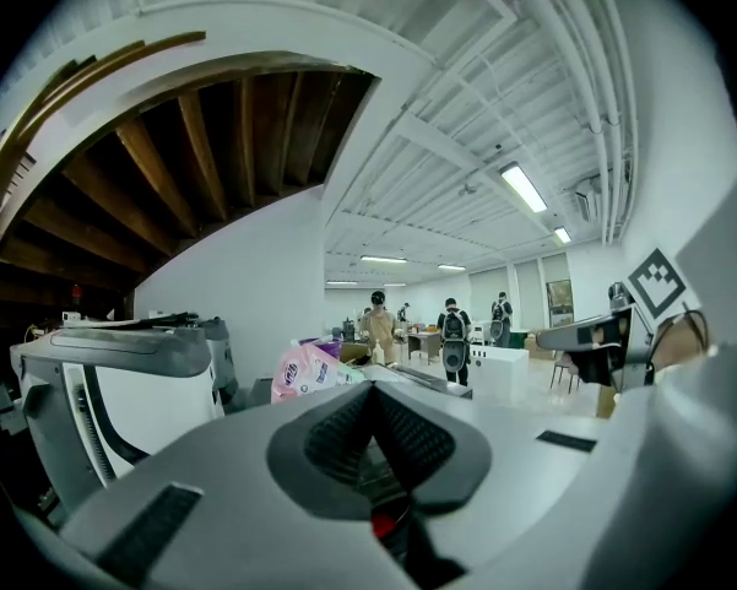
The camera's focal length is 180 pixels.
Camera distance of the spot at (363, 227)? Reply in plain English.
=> About 2.93 meters.
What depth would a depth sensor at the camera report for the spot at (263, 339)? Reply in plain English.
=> 1.45 meters, roughly.
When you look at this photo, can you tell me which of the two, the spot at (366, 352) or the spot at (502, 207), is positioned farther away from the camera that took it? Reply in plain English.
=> It's the spot at (502, 207).
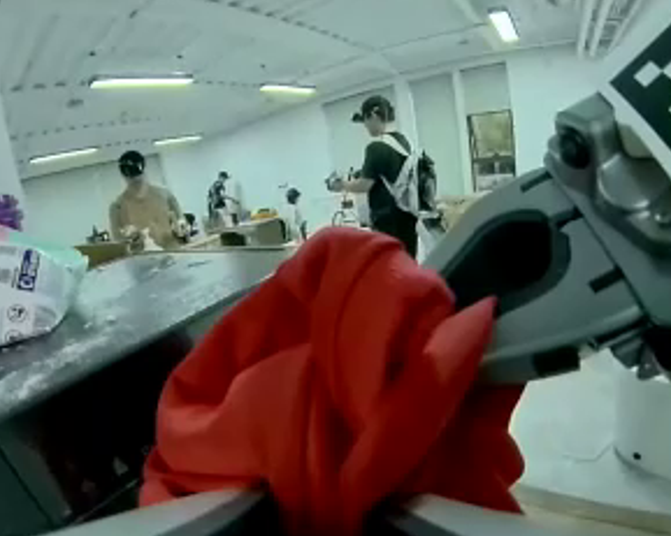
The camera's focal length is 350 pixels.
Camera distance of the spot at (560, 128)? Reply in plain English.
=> About 0.14 meters.
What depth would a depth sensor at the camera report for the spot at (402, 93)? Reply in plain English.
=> 5.03 meters, roughly.
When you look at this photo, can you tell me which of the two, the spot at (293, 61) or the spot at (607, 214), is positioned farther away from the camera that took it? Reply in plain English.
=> It's the spot at (293, 61).
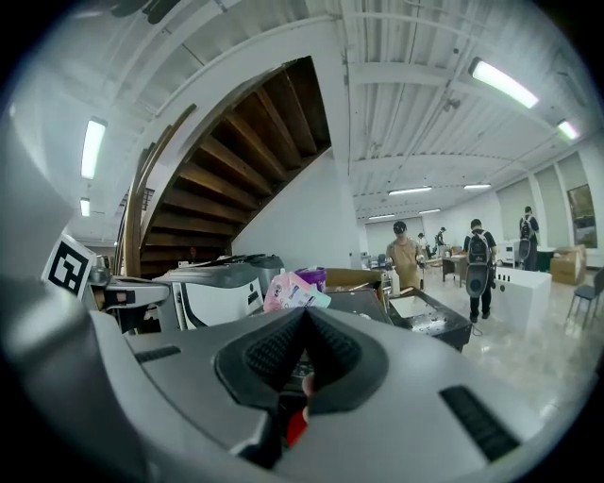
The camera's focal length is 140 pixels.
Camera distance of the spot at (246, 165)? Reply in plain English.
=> About 1.29 meters.
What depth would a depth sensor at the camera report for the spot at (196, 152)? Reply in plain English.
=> 0.81 meters, roughly.
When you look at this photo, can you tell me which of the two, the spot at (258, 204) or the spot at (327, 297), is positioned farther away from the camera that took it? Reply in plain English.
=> It's the spot at (258, 204).
